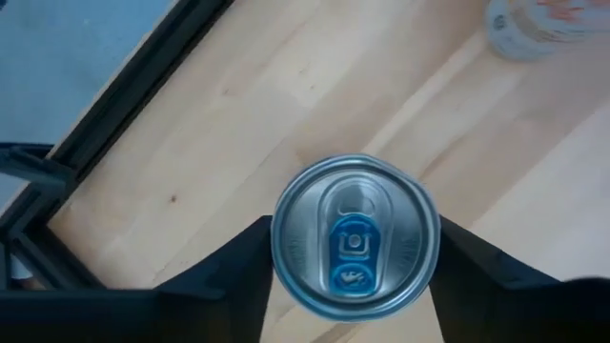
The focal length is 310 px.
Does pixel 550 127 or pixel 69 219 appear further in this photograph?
pixel 69 219

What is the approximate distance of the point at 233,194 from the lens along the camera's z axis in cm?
23.1

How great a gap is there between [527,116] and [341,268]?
197mm

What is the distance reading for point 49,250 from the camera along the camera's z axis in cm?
24.3

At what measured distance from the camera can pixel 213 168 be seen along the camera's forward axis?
0.232 meters

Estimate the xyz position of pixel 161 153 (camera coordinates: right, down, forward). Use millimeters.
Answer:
(-112, -16, 235)

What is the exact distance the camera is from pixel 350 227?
0.084 meters

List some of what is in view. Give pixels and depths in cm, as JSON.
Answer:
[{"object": "silver can", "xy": [355, 236], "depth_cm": 8.3}]

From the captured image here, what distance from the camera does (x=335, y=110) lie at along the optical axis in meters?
0.220

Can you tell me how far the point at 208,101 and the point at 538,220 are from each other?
9.79 inches

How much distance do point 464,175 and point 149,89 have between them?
238 mm

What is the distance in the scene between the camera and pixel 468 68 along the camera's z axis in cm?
20.9

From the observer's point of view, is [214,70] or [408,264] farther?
[214,70]

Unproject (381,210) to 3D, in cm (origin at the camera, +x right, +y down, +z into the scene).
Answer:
(2.0, 1.0, 8.4)

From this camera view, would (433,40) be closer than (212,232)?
Yes

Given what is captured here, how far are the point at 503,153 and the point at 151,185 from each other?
25.8 cm

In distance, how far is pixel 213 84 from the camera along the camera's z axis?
0.747ft

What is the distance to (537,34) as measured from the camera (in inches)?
6.76
